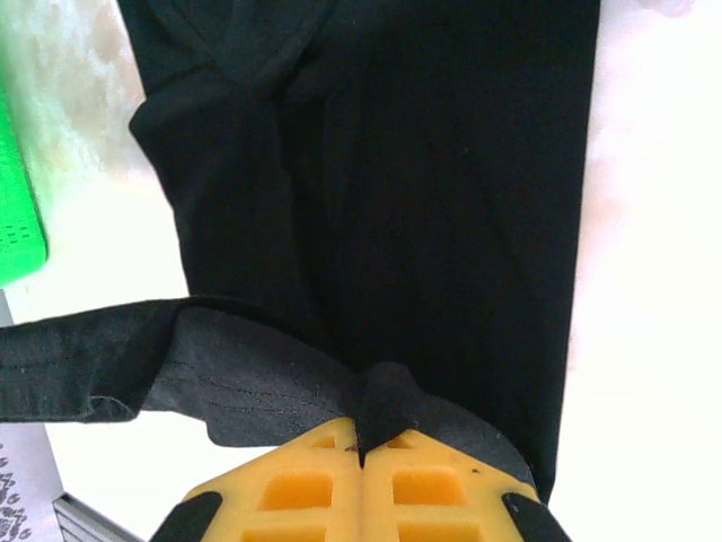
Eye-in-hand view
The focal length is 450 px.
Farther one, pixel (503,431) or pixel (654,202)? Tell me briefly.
Pixel (503,431), by depth.

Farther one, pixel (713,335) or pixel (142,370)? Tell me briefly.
Pixel (713,335), by depth.

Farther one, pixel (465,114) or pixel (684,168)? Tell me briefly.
Pixel (465,114), by depth.

